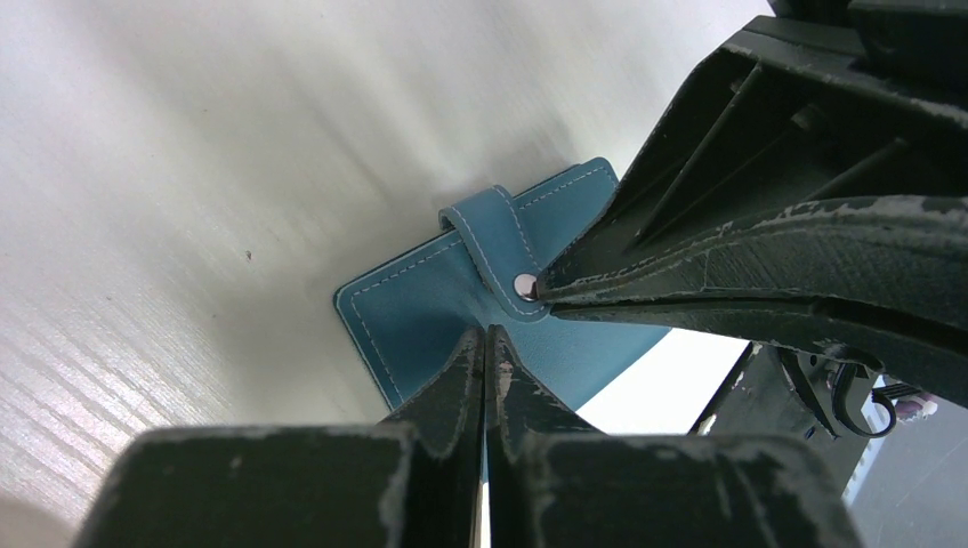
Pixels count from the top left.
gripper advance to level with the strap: 31 millimeters
